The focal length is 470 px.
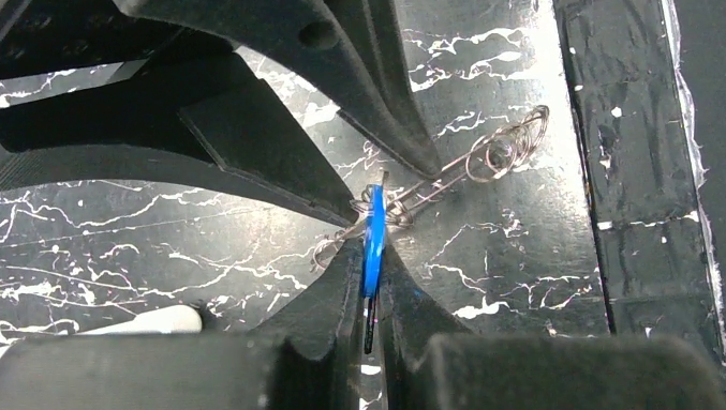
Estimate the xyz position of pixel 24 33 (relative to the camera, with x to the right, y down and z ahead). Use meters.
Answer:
(-0.061, -0.031, 0.084)

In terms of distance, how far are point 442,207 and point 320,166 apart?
0.176 m

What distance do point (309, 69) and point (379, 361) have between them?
0.907ft

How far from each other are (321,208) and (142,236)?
0.958ft

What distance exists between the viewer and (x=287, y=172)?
0.156 m

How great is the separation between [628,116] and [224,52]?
0.878 ft

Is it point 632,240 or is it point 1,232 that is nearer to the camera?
point 632,240

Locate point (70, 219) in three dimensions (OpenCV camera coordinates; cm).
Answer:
(-26.0, 1.3, 41.8)

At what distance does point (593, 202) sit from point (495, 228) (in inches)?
2.65

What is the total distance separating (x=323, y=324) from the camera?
0.082 meters

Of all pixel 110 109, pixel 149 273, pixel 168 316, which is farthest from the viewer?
pixel 149 273

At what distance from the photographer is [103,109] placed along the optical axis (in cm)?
11.4

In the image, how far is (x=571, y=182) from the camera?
311 millimetres

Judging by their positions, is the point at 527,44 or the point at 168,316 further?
the point at 168,316

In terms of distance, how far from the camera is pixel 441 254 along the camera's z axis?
0.333 metres

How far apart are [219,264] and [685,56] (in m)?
0.369

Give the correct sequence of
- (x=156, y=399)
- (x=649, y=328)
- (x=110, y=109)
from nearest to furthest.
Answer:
1. (x=156, y=399)
2. (x=110, y=109)
3. (x=649, y=328)

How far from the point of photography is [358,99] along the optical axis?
0.409 feet

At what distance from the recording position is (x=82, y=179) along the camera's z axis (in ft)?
0.387

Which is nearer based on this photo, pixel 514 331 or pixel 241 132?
pixel 241 132

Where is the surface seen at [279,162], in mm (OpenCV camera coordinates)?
(-28, -14, 155)

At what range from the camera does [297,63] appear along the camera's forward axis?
0.108 metres

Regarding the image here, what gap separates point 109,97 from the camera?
0.384ft
